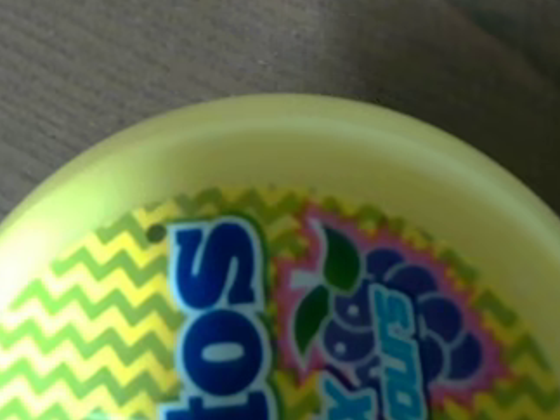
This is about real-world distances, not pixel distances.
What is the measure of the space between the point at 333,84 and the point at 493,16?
4.4 centimetres

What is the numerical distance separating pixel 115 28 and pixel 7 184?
0.149ft

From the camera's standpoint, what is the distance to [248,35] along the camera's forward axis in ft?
0.450

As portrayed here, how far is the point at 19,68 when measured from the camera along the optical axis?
0.445 feet

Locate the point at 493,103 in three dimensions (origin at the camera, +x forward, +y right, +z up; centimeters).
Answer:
(13.4, 5.1, 2.6)

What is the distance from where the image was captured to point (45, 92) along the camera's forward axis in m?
0.134

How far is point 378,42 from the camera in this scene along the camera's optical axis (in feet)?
0.449

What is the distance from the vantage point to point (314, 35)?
13.7cm

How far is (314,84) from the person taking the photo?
0.135 m

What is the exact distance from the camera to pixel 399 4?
0.139m

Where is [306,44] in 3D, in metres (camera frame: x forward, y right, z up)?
(0.137, 0.006, 0.040)

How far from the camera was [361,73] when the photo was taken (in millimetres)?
135

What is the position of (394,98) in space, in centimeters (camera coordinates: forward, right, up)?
(13.4, 2.7, 2.7)

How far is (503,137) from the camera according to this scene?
0.133 metres

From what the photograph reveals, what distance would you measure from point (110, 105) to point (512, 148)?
0.314 feet
